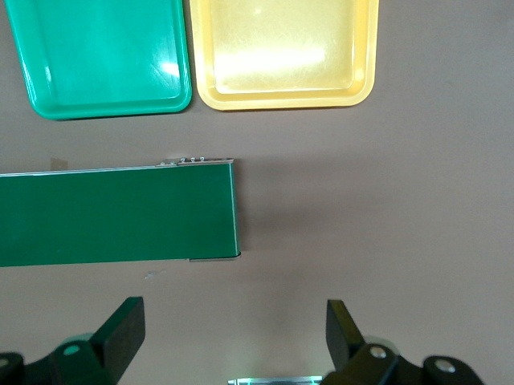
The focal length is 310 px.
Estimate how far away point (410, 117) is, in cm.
50.1
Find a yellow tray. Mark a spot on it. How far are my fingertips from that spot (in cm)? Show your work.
Where the fingertips would meet: at (238, 306), depth ≈ 16.4 cm
Yellow tray: at (268, 54), depth ≈ 47.7 cm
Forward = object depth − fingertip depth = 47.7 − 16.4 = 31.3 cm
Right of the fingertips ≈ 2.6 cm
Down from the fingertips ≈ -27.6 cm
Total distance = √(forward² + right² + down²) = √(31.3² + 2.6² + (-27.6)²) = 41.8 cm
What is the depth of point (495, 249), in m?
0.56
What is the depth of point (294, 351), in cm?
62.9
